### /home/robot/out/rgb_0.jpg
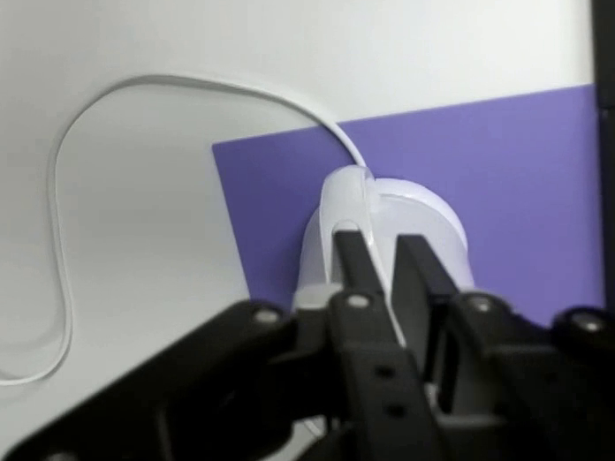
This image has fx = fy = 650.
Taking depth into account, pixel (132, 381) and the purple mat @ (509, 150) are 44.8 centimetres apart.
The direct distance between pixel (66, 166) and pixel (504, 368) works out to 51.5 centimetres.
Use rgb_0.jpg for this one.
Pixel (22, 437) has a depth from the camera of 71.0 centimetres.
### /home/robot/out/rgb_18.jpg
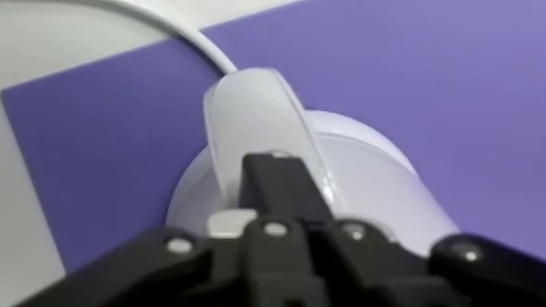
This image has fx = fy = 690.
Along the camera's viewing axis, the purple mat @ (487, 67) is 35.2 centimetres out.
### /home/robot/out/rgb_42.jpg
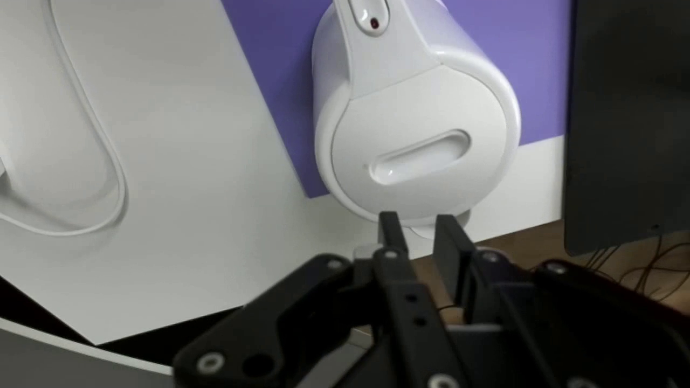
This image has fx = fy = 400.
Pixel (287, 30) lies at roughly 35.7 centimetres from the camera.
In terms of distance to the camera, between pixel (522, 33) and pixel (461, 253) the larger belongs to pixel (522, 33).
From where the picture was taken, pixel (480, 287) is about 11.5 centimetres away.
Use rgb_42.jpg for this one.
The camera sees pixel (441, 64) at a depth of 19.6 centimetres.
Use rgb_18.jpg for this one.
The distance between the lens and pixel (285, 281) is 10.7 centimetres.
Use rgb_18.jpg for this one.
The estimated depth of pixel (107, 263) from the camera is 11.3 centimetres.
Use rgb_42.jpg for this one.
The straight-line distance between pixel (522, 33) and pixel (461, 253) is 31.1 centimetres.
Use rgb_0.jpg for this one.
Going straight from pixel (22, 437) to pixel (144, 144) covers 39.3 centimetres.
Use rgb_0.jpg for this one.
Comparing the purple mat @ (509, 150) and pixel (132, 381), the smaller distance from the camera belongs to pixel (132, 381).
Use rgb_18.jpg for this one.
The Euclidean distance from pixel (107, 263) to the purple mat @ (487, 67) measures 27.8 centimetres.
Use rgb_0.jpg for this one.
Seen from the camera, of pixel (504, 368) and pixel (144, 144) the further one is pixel (144, 144).
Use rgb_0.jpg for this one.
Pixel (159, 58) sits 50.0 centimetres from the camera.
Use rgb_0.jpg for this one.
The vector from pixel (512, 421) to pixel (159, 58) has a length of 45.8 centimetres.
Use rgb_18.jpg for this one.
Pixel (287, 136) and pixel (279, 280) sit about 9.3 centimetres from each other.
